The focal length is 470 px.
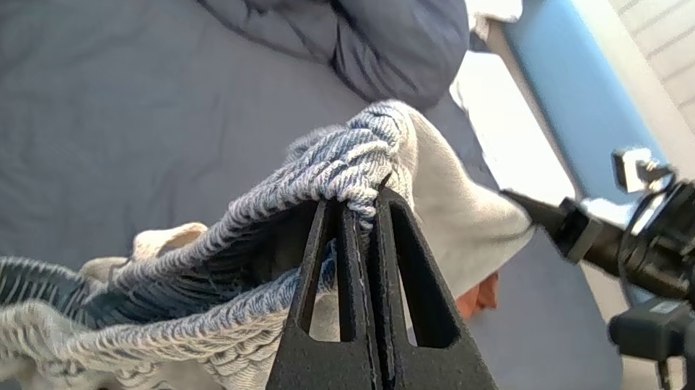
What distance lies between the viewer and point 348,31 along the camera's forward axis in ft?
3.586

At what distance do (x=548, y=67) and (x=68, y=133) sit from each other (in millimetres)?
1545

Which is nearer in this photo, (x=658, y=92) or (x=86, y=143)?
(x=86, y=143)

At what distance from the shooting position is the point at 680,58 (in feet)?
4.924

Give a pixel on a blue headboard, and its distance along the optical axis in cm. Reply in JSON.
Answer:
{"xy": [572, 94], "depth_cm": 162.2}

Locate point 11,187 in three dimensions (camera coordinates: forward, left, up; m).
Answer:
(0.603, 0.451, 0.011)

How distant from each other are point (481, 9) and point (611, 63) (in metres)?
0.463

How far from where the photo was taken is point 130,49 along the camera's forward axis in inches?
33.20

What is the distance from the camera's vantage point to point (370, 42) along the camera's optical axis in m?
1.101

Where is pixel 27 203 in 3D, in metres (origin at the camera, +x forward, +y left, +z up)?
(0.606, 0.431, -0.011)

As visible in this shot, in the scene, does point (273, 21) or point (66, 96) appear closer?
point (66, 96)

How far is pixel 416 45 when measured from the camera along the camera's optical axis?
111.8 cm

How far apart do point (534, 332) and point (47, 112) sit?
1134 millimetres

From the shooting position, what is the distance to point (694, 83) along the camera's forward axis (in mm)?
1472

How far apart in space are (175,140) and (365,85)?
488 millimetres

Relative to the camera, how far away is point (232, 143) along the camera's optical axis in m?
0.916

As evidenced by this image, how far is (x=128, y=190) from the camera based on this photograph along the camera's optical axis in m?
0.718

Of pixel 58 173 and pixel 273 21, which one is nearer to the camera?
pixel 58 173
